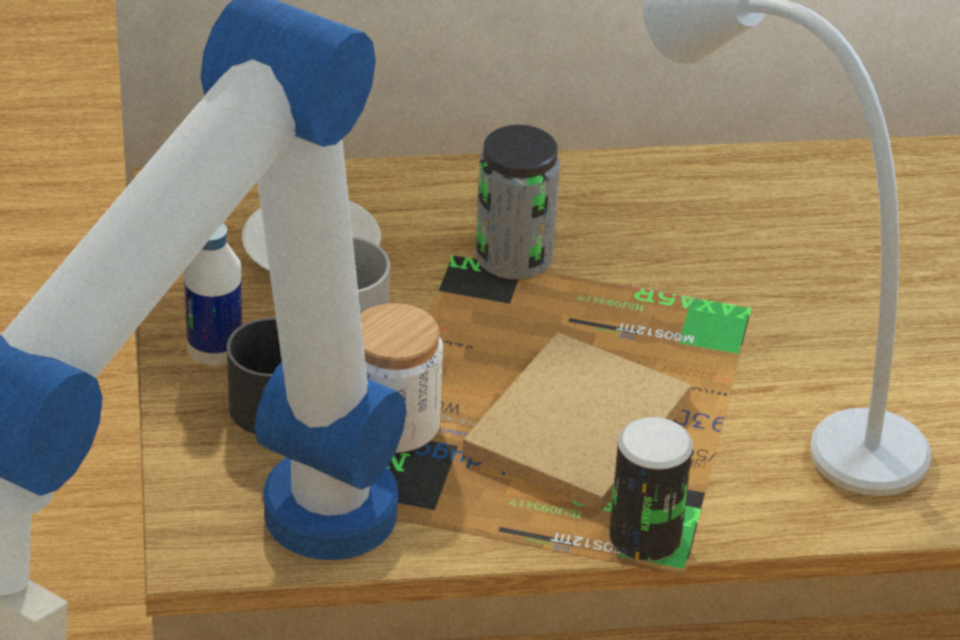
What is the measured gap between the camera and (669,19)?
7.917ft

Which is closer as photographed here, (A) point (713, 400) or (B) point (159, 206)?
(B) point (159, 206)

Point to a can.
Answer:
[650, 489]

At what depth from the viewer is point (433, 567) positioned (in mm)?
2371

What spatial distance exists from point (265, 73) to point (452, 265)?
0.74 metres

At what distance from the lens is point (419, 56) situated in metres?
2.90

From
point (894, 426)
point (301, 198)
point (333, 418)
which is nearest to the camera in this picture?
point (301, 198)

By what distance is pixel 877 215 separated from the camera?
9.169 feet

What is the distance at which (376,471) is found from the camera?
92.17 inches

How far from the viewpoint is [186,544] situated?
2381mm

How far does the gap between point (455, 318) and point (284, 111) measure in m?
0.68

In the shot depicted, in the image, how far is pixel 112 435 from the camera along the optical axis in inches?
148.83

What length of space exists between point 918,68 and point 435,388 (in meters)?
0.83

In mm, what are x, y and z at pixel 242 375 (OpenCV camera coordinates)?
(-220, 51, 2458)

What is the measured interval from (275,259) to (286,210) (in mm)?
68

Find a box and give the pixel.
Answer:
[571,419]

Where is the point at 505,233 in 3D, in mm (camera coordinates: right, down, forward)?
(25, -86, 2645)

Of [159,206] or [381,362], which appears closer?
[159,206]

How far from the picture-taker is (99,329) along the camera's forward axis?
73.68 inches
